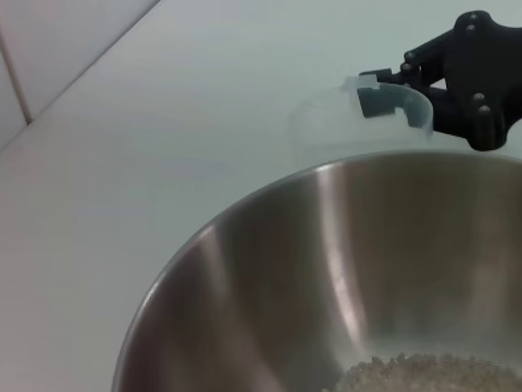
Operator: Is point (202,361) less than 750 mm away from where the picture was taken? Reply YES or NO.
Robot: YES.
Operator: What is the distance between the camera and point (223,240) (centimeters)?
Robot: About 32.3 cm.
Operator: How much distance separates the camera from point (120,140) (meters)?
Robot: About 0.513 m.
